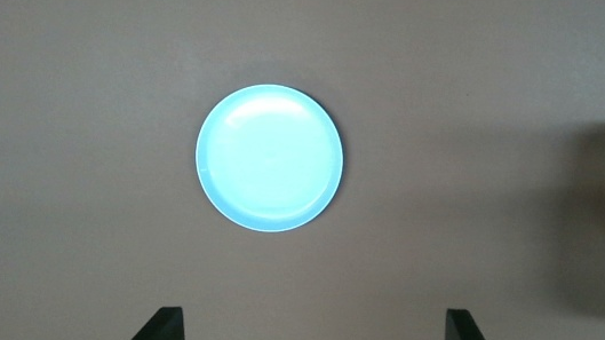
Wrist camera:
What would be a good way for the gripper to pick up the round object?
Grasp it gently by its rim and keep it level while lifting.
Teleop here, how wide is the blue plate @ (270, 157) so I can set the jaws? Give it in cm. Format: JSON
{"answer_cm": 18.8}
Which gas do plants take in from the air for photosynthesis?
Carbon dioxide
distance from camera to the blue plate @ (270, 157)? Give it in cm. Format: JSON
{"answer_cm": 57.0}
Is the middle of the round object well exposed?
No, it looks overexposed.
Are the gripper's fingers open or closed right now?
The gripper is open, with its two dark fingers set wide apart.
